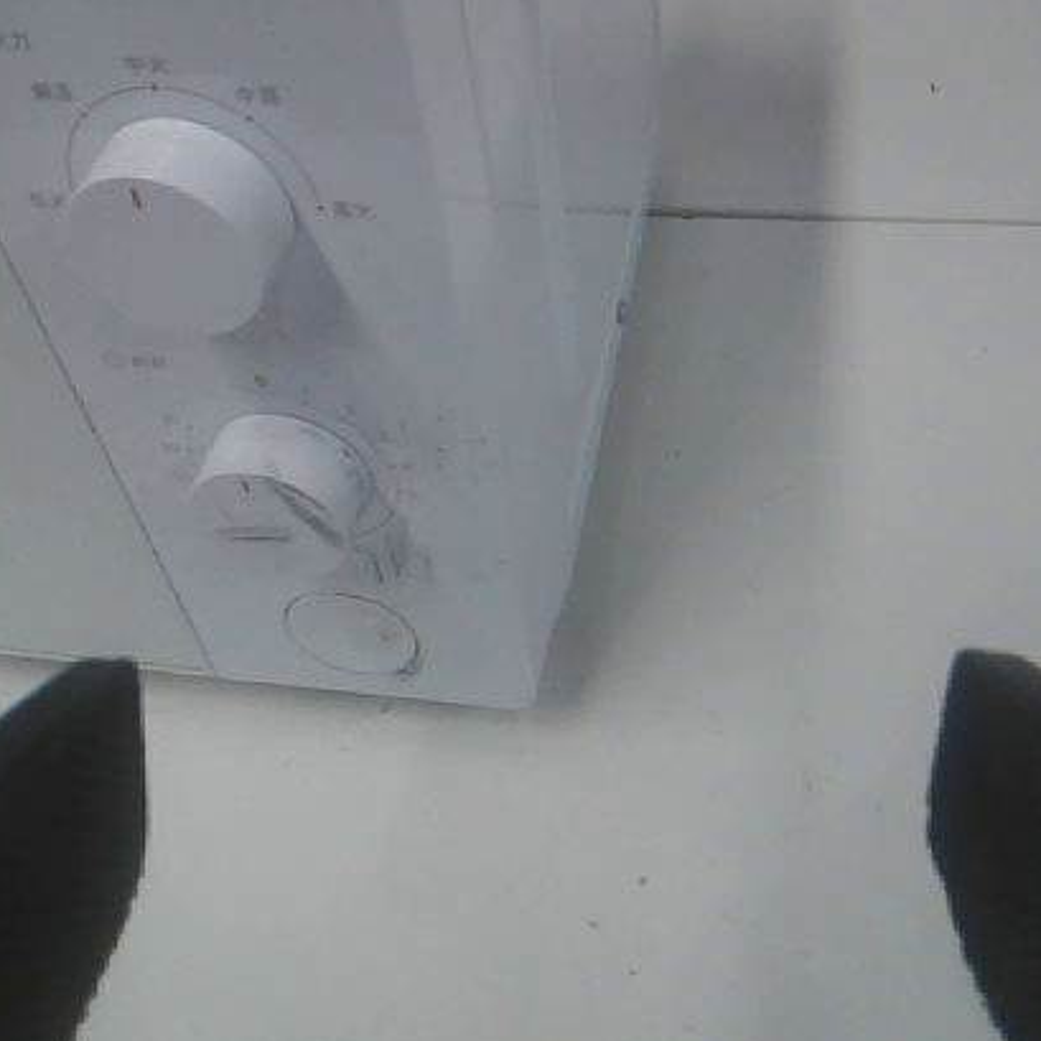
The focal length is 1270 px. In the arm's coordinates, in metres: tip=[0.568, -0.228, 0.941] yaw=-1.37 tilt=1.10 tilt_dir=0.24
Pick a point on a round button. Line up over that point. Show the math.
Round button: at (179, 222)
Going straight down, the gripper lands: below the picture
Gap right in the picture ≈ -0.062 m
Gap up in the picture ≈ 0.114 m
Picture right, in the arm's axes = (cos(yaw), sin(yaw)) = (cos(-1.37), sin(-1.37)) = (0.199, -0.980)
Picture up, in the arm's axes = (-sin(yaw), cos(yaw)) = (0.980, 0.199)
Move = gap right × picture right + gap up × picture up = -0.062 × (0.199, -0.980) + 0.114 × (0.980, 0.199) = (0.099, 0.083) m
Target = tip + move = (0.568, -0.228) + (0.099, 0.083) = (0.667, -0.145) m
Length of the move = √(0.099² + 0.083²) = 0.129 m
Lined up already (within 0.02 m)? 0.129 ≥ 0.02, so no
